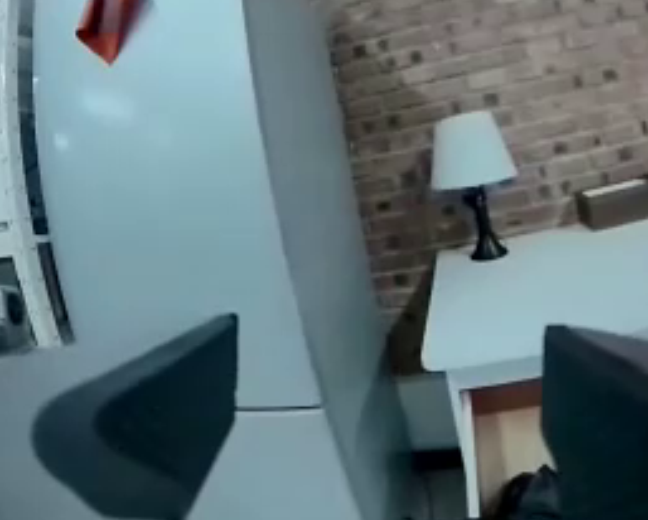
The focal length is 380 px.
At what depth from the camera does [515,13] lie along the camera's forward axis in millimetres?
817

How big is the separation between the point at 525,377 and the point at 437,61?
82.6cm

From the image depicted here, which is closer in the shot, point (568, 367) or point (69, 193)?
point (568, 367)

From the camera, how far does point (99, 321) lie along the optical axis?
2.340 ft

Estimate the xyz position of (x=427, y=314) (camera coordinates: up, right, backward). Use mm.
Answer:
(-171, 304, -1152)

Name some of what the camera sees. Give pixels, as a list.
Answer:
- umbrella [513, 513]

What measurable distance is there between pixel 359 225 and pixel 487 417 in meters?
0.57

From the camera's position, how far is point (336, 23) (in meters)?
0.98

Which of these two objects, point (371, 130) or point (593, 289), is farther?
point (371, 130)

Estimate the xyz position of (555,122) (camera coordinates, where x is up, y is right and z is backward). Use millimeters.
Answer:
(348, 640, -877)

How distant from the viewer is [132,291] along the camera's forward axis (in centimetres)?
66.1

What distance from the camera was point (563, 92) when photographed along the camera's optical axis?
0.84 m

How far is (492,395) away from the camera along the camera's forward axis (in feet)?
2.17

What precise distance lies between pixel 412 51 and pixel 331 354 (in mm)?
819

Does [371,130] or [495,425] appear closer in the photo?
[495,425]

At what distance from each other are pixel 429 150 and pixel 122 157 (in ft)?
2.53

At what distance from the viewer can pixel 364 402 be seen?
831 mm

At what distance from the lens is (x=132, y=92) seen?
1.832 ft
